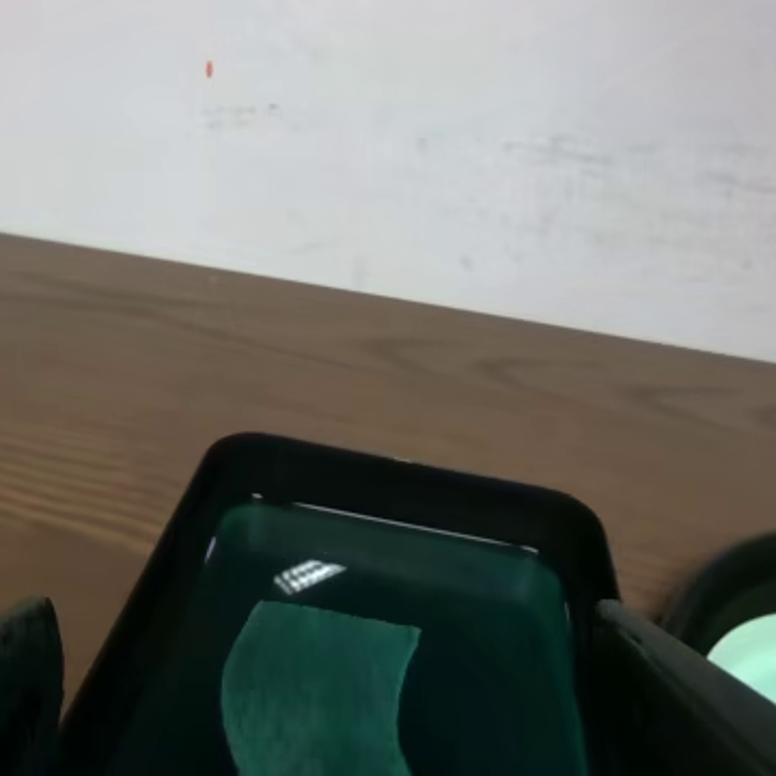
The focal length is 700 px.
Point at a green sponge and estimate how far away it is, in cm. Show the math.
Location: (320, 660)
Opposite edges: (224, 685), (398, 699)
Apparent size = √((398 − 224)² + (699 − 685)²) = 175 px
Real size ≈ 6.6 cm
Distance from the camera = focal length × real size ÷ apparent size = 700 × 6.6 ÷ 175 = 26.4 cm
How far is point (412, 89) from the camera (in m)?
0.517
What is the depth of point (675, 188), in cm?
52.3
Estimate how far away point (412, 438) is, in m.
0.433
